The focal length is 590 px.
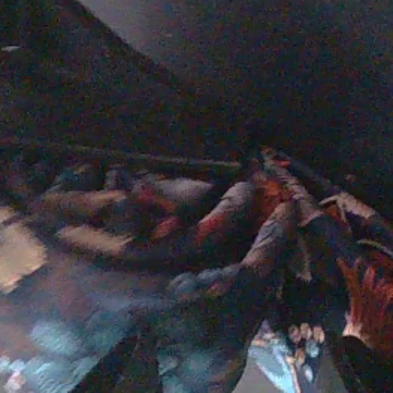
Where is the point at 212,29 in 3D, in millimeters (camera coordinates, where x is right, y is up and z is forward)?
(4, 37, 127)

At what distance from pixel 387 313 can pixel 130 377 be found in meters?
0.045

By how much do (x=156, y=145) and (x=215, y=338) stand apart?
0.036 metres

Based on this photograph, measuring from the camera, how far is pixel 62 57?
0.118 m

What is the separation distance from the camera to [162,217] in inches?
4.11

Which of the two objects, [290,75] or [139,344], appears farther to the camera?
[290,75]

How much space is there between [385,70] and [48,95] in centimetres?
5.8

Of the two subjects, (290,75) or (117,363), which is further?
(290,75)

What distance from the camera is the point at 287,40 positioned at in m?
0.111

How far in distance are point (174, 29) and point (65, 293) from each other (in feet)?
0.235

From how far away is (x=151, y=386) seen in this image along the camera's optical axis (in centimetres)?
9.4

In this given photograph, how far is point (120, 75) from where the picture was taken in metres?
0.113

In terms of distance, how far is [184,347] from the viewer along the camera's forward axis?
0.321 ft

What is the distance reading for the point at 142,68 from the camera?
11.8cm

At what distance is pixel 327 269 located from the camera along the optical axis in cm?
11.0

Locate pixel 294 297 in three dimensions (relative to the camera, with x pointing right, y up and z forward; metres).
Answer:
(0.020, -0.020, 0.118)

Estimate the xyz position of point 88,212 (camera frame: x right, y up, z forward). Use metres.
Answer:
(-0.018, -0.003, 0.102)

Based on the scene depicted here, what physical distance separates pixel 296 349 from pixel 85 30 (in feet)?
0.259

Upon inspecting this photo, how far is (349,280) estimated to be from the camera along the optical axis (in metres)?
0.106

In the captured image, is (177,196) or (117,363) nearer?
(117,363)

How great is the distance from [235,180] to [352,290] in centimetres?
3.0
